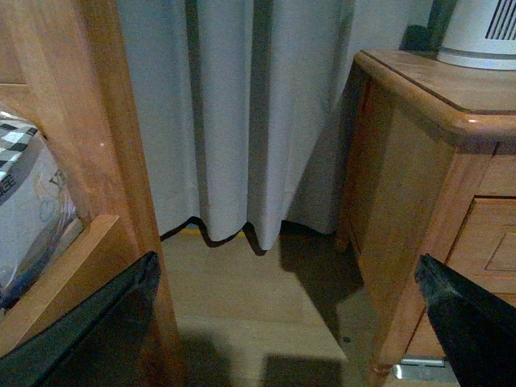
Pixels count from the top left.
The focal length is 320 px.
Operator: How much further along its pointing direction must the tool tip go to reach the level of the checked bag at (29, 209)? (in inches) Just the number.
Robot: 5.6
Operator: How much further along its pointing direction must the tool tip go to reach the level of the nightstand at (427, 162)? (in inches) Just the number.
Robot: 10.8
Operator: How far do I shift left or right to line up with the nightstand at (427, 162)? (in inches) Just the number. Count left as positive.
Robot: -7.6
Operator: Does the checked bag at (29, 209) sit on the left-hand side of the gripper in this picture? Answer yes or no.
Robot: yes
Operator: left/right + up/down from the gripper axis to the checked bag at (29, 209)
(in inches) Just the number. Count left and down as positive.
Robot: (7.6, 2.6)
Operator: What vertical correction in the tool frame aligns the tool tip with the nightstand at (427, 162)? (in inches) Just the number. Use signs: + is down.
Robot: 3.3
